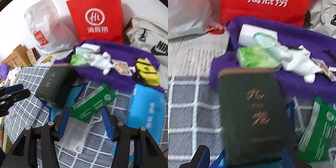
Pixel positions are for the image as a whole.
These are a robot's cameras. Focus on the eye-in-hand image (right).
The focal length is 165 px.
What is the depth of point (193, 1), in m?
0.27
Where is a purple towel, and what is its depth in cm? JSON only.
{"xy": [302, 39], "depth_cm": 39.0}
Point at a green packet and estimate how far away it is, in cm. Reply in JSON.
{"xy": [251, 56], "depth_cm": 27.9}
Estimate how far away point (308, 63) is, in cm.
28.7
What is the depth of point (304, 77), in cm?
30.7
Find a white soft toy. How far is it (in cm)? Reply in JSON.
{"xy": [299, 62], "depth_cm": 28.4}
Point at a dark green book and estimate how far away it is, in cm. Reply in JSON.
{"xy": [254, 119], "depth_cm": 18.1}
